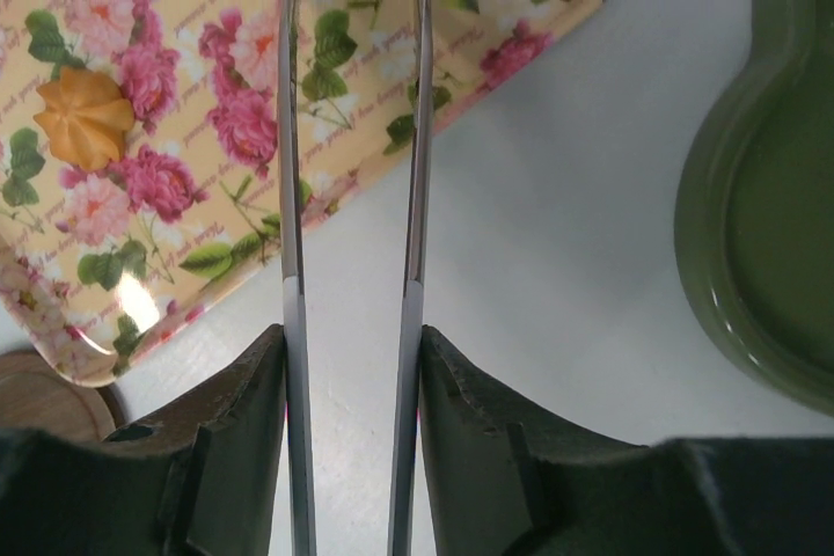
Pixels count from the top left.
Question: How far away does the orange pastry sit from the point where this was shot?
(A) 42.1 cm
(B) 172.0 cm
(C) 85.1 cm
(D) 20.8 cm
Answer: (D) 20.8 cm

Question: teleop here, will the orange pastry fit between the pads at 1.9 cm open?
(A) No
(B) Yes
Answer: (A) No

